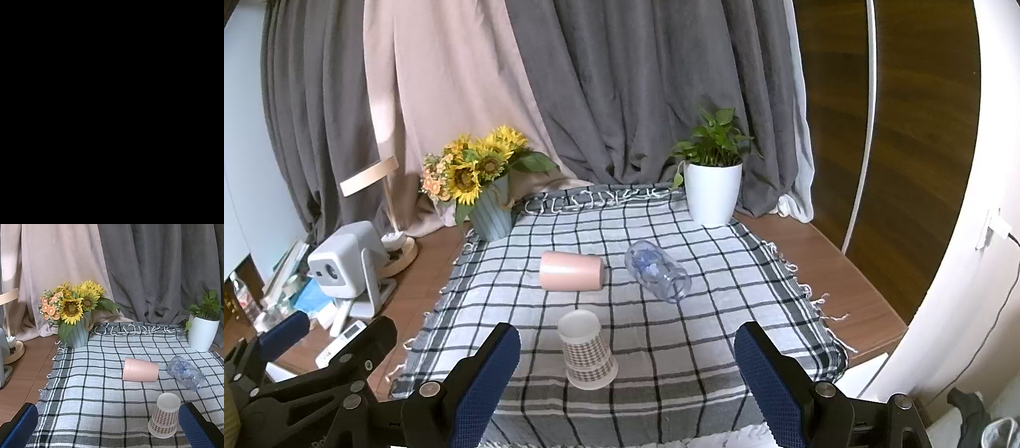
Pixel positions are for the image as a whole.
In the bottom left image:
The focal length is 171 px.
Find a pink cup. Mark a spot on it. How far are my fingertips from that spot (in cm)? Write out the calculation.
Where the fingertips would meet: pixel (107, 400), depth ≈ 13.1 cm
Pink cup: pixel (140, 370), depth ≈ 49.9 cm
Forward = object depth − fingertip depth = 49.9 − 13.1 = 36.8 cm
Right of the fingertips ≈ 9.5 cm
Down from the fingertips ≈ 1.0 cm
Distance = √(forward² + right² + down²) = √(36.8² + 9.5² + 1.0²) = 38.0 cm
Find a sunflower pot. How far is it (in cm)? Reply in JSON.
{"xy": [74, 314], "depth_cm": 57.3}
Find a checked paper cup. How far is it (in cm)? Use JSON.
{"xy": [164, 415], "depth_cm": 32.6}
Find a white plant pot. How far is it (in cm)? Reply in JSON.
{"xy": [203, 331], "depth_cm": 62.6}
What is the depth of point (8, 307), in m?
0.722
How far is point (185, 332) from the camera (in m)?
0.808
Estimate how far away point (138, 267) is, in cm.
65.1
